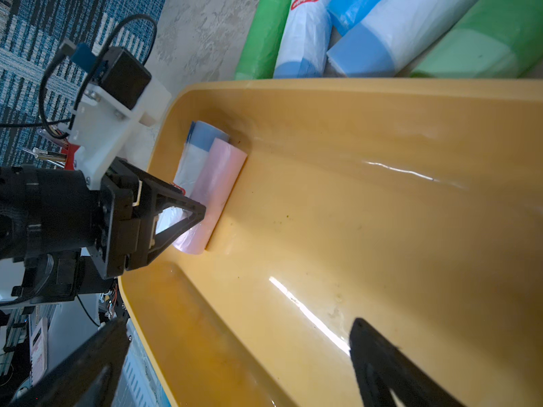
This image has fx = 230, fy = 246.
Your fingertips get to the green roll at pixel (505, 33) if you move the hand 13.8 centimeters right, 10.8 centimeters up and 8.1 centimeters forward.
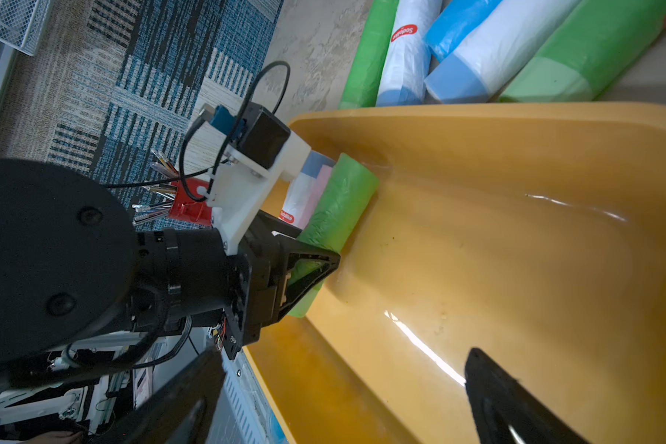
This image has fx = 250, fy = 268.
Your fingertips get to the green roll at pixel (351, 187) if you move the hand 0.7 centimeters right, 0.4 centimeters up and 17.5 centimeters forward.
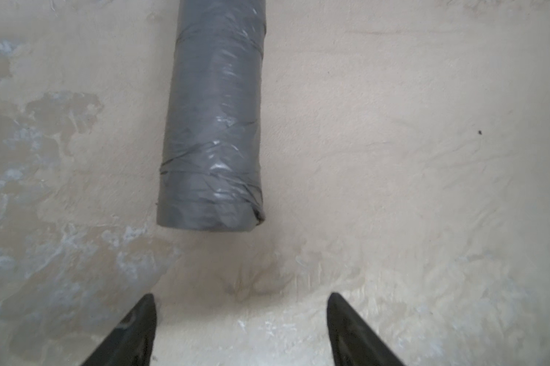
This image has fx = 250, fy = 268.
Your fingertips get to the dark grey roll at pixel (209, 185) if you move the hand 1.3 centimeters left, 3.9 centimeters up and 1.9 centimeters forward.
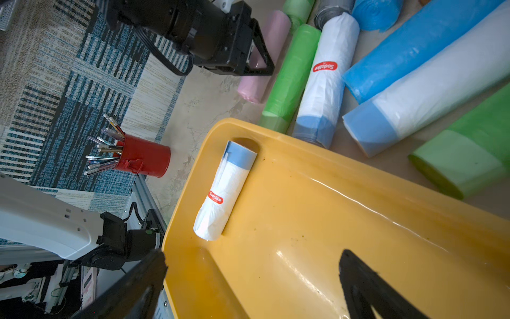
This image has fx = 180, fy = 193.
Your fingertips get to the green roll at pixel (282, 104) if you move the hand 4.1 centimeters right, 3.9 centimeters up and 19.4 centimeters forward.
